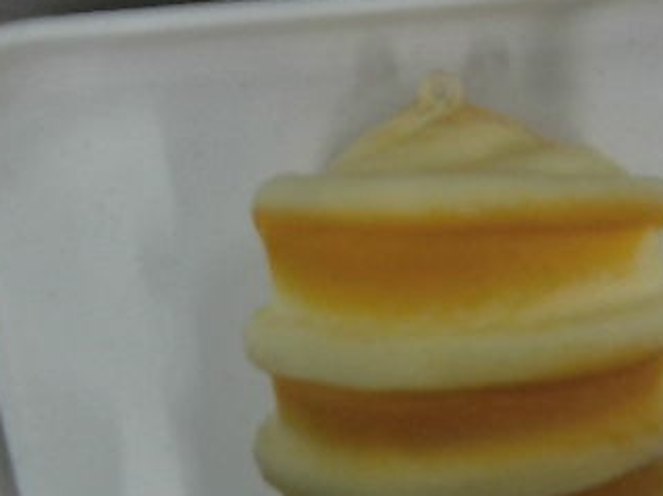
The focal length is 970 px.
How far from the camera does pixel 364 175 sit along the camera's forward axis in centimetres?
12.3

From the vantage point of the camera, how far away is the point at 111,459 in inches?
6.66

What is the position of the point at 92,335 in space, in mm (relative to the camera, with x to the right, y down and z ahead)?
(-38, 14, 163)

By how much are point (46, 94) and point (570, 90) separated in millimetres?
79

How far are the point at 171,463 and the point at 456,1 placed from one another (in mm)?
90

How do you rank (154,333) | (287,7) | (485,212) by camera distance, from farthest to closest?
(154,333) → (287,7) → (485,212)

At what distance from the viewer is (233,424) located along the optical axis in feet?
0.544

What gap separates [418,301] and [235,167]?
0.157 ft

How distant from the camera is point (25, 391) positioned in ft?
0.546

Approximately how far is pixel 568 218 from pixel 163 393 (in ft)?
0.262

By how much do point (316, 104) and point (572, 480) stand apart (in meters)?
0.068

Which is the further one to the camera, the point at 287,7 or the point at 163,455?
the point at 163,455

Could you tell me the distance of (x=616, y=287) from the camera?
119 millimetres

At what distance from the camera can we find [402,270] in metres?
0.118

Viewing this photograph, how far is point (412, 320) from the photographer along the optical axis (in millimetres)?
117

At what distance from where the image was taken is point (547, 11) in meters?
0.141

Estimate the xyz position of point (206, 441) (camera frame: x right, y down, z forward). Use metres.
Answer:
(-0.021, 0.033, 0.167)

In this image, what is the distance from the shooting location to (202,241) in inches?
6.19

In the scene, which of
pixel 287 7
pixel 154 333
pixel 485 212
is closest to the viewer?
pixel 485 212

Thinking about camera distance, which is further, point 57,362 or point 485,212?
point 57,362

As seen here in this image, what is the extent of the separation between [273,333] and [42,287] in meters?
0.050

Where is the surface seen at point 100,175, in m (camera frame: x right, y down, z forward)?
(-0.035, -0.011, 0.155)
